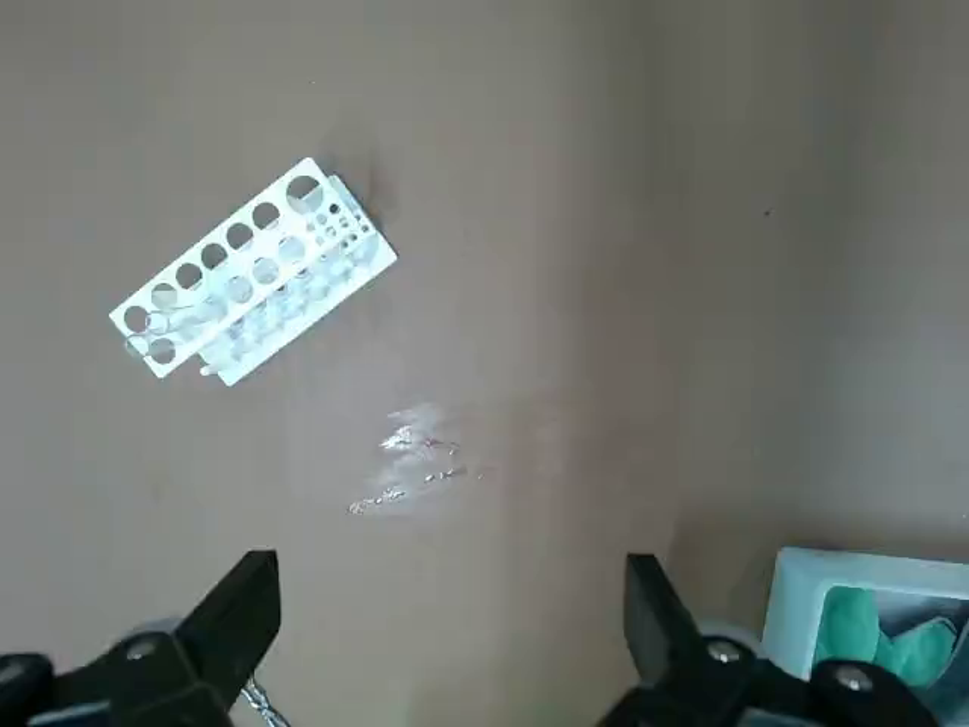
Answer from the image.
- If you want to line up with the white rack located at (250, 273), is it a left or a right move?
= left
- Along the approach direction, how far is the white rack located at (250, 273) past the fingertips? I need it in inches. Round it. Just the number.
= 13
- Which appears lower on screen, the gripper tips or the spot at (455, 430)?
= the gripper tips
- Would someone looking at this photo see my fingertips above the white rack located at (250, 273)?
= no
